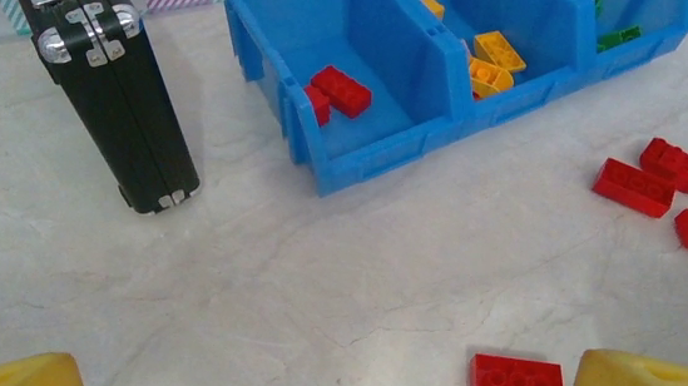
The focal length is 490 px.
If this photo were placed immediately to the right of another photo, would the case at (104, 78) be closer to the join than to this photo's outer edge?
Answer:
Yes.
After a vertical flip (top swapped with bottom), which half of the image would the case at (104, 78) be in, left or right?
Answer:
Left.
